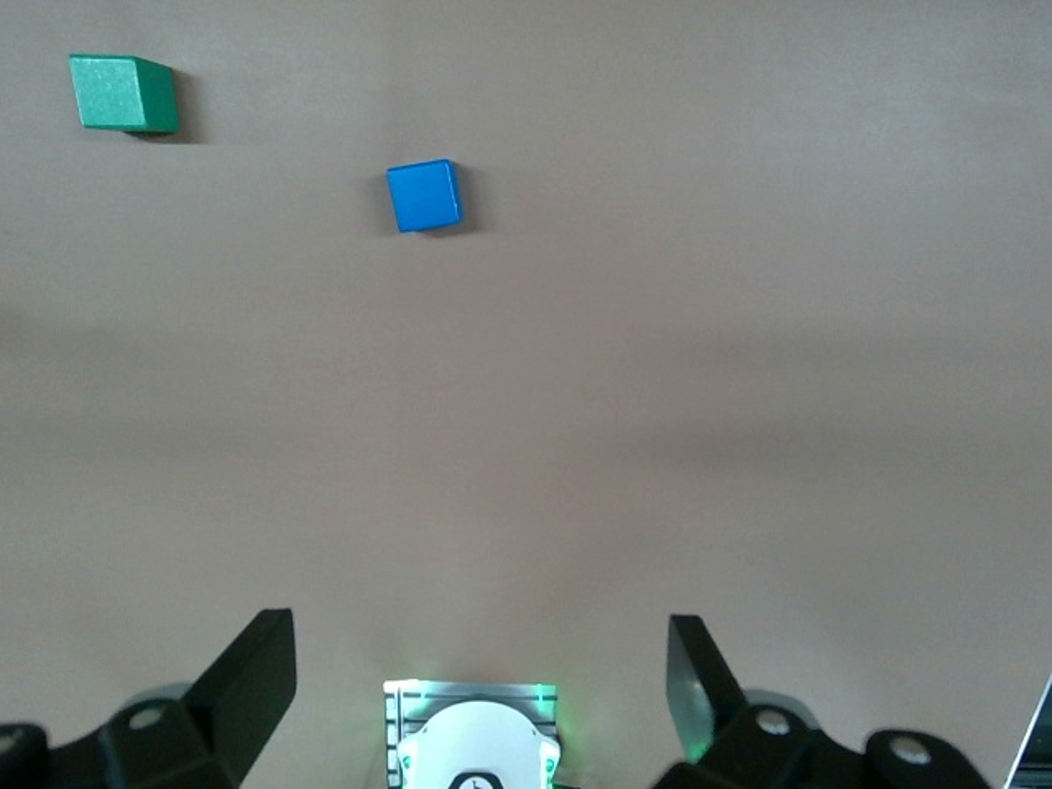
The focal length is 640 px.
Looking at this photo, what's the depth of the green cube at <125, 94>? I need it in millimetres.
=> 469 millimetres
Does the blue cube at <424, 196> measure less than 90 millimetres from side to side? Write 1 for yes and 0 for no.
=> 1
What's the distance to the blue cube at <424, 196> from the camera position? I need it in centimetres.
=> 50 centimetres
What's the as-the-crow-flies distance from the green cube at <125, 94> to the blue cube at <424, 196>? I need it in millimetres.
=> 230 millimetres
